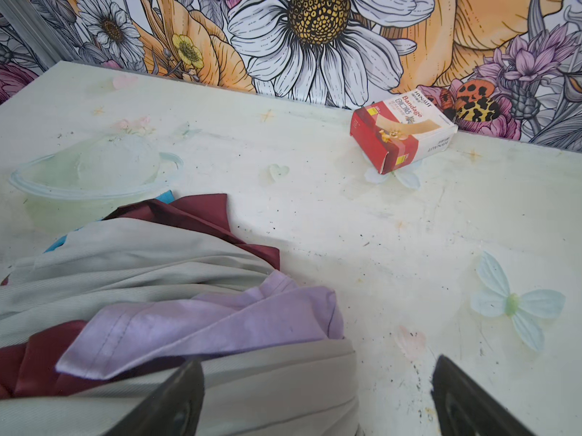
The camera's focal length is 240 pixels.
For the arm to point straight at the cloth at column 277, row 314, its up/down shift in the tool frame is 3.9 cm down.
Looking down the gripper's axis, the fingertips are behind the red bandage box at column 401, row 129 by 34.8 cm.
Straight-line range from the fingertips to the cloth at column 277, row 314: 8.3 cm.
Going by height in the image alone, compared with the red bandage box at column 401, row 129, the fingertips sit lower.
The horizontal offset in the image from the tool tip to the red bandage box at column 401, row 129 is 13.6 cm to the right.
